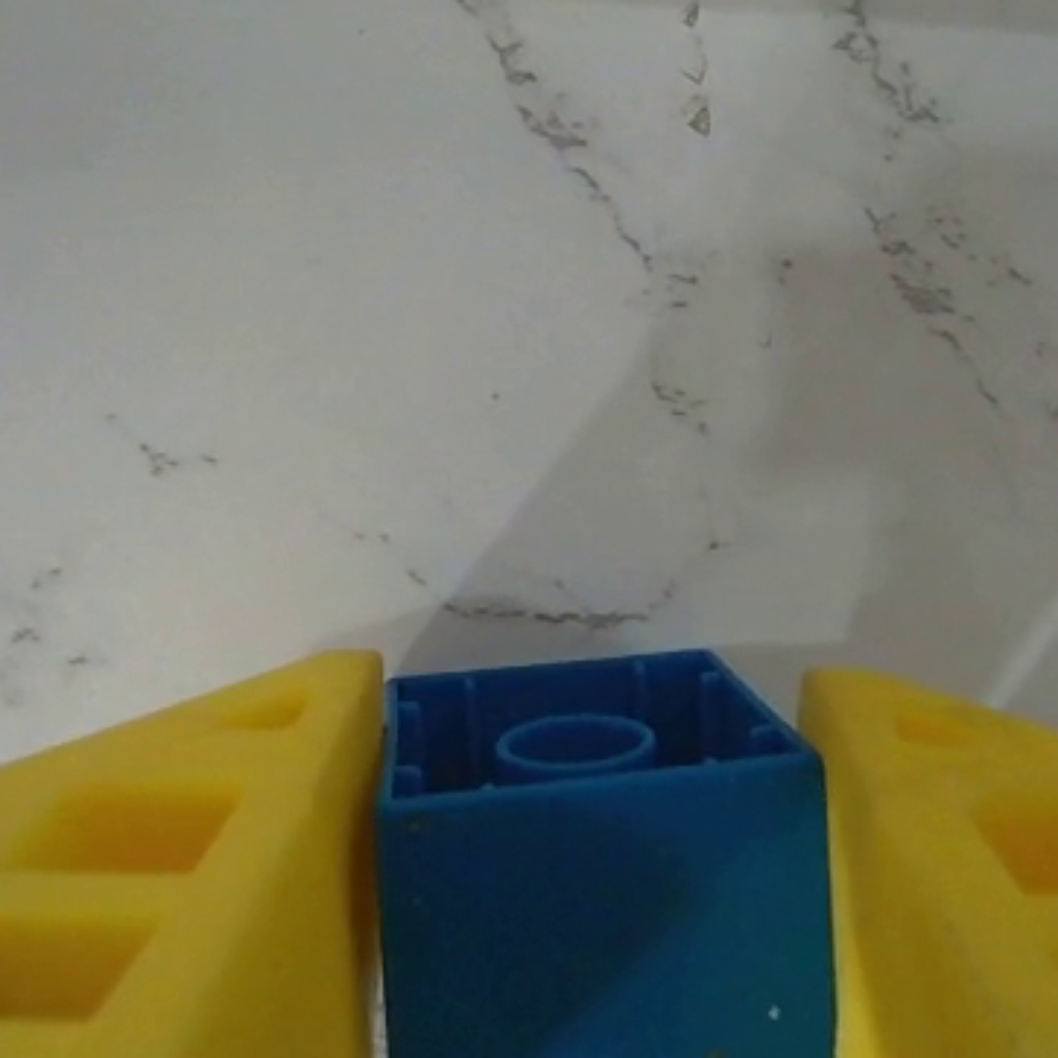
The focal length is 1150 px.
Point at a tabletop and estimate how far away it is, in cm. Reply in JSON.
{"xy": [244, 252], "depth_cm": 10.4}
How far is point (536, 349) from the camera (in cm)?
10.9
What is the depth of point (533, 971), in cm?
7.8
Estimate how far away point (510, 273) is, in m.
0.109
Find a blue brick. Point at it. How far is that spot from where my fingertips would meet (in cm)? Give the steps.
Where the fingertips would meet: at (600, 719), depth ≈ 9.5 cm
Blue brick: at (594, 866), depth ≈ 7.9 cm
Forward = object depth − fingertip depth = 7.9 − 9.5 = -1.6 cm
Right of the fingertips ≈ -0.1 cm
Down from the fingertips ≈ 0.5 cm
Distance = √(forward² + right² + down²) = √((-1.6)² + (-0.1)² + 0.5²) = 1.7 cm
